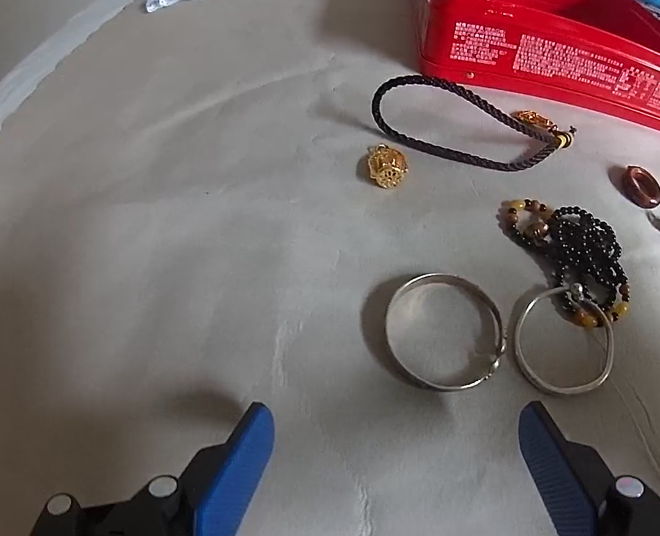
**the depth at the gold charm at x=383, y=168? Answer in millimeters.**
The distance between the lens and the gold charm at x=383, y=168 is 183 mm.

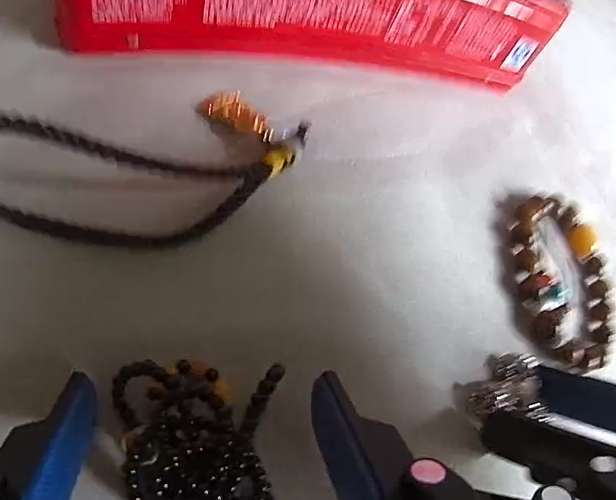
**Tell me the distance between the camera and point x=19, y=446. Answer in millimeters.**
Point x=19, y=446 sits 71 mm from the camera.

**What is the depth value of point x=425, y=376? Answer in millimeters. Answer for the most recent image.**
Point x=425, y=376 is at a depth of 148 mm.

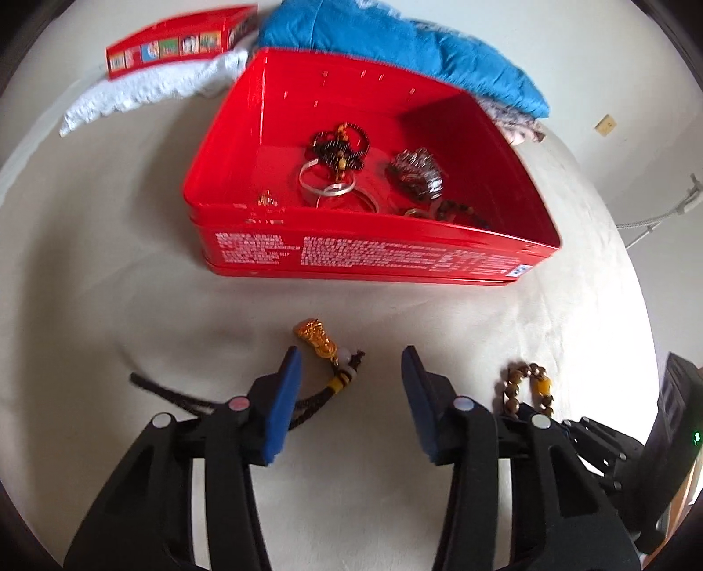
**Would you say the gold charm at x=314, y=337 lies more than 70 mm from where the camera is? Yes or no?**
yes

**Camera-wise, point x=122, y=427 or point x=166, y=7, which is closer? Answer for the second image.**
Comparing point x=122, y=427 with point x=166, y=7, the nearer to the camera is point x=122, y=427.

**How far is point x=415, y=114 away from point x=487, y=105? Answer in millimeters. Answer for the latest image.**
The vector from point x=415, y=114 to point x=487, y=105 has a length of 148 mm.

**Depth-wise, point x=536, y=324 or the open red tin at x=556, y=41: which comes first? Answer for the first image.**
Between point x=536, y=324 and the open red tin at x=556, y=41, the one more in the foreground is point x=536, y=324.

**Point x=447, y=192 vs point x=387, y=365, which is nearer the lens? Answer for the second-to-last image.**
The nearer to the camera, of point x=447, y=192 and point x=387, y=365, is point x=387, y=365.

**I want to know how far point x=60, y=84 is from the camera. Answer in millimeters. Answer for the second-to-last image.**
Point x=60, y=84 appears at a camera distance of 154 mm.

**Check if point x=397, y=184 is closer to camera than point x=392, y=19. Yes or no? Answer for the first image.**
yes

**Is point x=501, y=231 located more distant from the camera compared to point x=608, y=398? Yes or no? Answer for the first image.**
yes

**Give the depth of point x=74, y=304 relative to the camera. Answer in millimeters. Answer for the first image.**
From the look of it, point x=74, y=304 is 165 mm from the camera.

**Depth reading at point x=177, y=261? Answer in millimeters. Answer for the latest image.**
From the lens, point x=177, y=261 is about 150 mm away.

